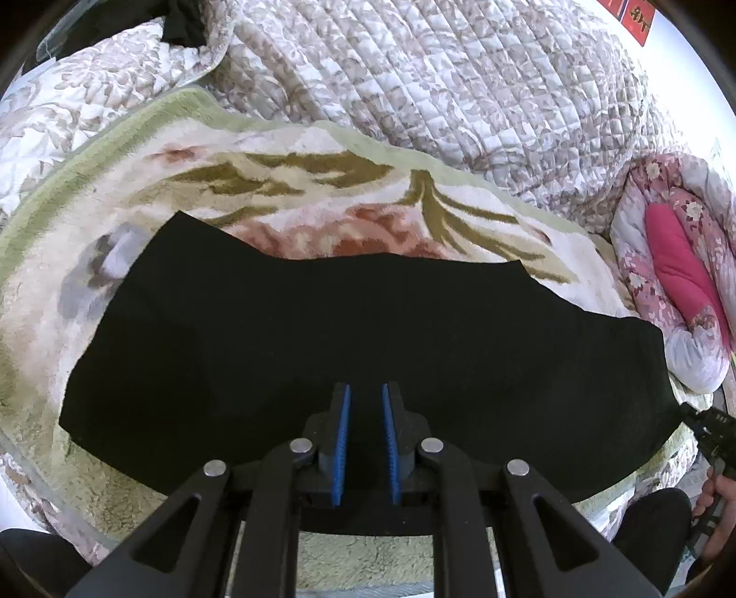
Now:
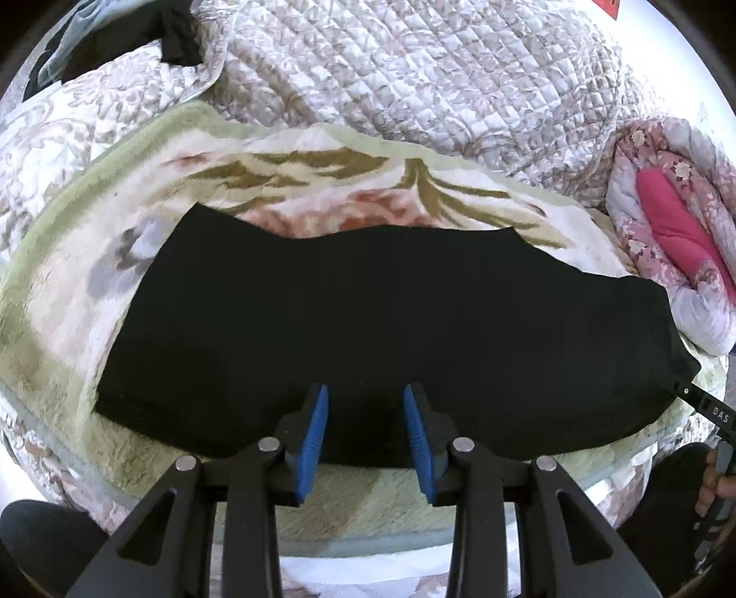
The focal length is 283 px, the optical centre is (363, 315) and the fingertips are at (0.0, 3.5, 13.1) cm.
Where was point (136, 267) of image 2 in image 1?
[107, 287]
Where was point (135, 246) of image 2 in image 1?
[108, 260]
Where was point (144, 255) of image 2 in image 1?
[116, 272]
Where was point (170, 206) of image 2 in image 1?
[149, 213]
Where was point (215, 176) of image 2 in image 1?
[202, 178]
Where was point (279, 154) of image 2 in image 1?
[275, 155]
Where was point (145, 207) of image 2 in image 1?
[124, 210]
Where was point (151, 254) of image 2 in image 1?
[122, 273]
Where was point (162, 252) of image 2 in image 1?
[134, 270]
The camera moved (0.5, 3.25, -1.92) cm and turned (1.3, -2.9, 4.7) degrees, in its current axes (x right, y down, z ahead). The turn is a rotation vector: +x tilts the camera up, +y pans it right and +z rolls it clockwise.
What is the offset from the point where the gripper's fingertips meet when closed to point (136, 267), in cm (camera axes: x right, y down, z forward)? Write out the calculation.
Match in image 1: (107, 287)
Lens distortion: too large to triangulate
Estimated depth ≈ 14.8 cm
Right of the camera ≈ -15.9 cm
Down from the camera ≈ -3.4 cm
Offset = (right, down, depth) − fingertips = (-15.9, -3.4, 14.8) − (0.0, 3.5, 13.1) = (-15.9, -6.9, 1.7) cm
Between the fingers? no
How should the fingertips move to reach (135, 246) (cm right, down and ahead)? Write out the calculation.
Match in image 1: (108, 260)
Lens distortion: too large to triangulate
Estimated depth ≈ 15.9 cm
Right of the camera ≈ -17.4 cm
Down from the camera ≈ -5.3 cm
Offset = (right, down, depth) − fingertips = (-17.4, -5.3, 15.9) − (0.0, 3.5, 13.1) = (-17.4, -8.8, 2.8) cm
Between the fingers? no
